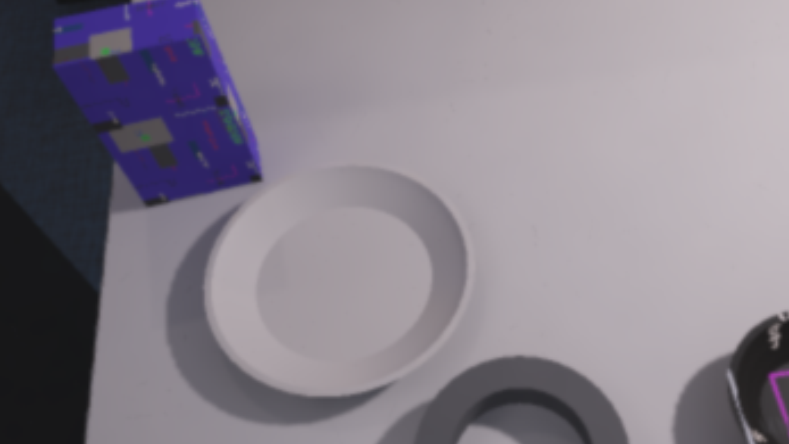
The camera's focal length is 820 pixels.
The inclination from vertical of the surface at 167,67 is 0°.
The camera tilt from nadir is 34°.
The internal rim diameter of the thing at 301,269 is 16 centimetres.
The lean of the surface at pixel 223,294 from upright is 57°.
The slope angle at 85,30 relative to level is 0°.
